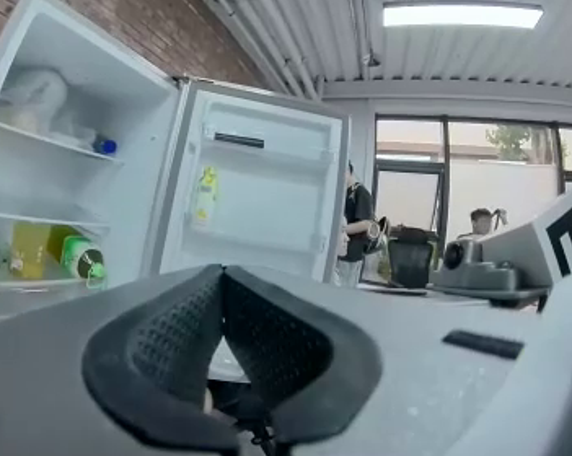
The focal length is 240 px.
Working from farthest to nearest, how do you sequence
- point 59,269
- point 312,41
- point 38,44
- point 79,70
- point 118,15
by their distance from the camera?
point 312,41, point 118,15, point 59,269, point 79,70, point 38,44

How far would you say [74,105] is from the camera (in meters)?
0.544

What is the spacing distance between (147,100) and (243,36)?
62.35 inches

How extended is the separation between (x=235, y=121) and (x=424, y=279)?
2910 mm

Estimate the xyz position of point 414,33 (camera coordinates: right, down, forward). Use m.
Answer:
(1.390, -1.750, 1.874)

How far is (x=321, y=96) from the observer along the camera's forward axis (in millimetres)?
3006

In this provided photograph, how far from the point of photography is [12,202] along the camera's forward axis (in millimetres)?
502

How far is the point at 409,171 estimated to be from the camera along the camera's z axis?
3.213 metres

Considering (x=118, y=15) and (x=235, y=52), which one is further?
(x=235, y=52)

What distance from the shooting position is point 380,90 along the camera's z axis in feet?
9.355

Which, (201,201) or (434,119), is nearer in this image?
(201,201)

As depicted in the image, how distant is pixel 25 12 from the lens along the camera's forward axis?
0.158m

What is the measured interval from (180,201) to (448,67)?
3379mm

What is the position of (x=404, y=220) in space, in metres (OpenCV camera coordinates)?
(1.570, -0.040, 3.312)

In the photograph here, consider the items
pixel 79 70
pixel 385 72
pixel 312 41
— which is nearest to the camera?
pixel 79 70

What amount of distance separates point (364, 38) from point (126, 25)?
89.04 inches

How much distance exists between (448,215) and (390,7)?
2.687 m

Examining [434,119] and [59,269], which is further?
[434,119]

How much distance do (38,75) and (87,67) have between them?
14.8 centimetres

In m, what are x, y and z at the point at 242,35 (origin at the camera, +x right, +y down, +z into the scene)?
(-0.300, -1.582, 1.601)

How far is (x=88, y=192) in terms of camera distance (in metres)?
0.683

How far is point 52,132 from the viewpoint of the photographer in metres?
0.448

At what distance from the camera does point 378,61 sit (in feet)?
5.993
